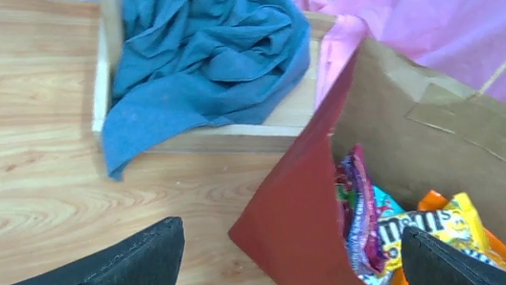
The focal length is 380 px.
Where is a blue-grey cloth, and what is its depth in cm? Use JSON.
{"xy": [217, 51], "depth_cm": 48.1}
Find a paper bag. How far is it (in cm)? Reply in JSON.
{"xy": [427, 132], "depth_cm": 36.6}
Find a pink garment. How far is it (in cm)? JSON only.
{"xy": [457, 10], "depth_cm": 52.2}
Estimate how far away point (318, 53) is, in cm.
63.8
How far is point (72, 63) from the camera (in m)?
0.502
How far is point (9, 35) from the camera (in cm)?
49.1
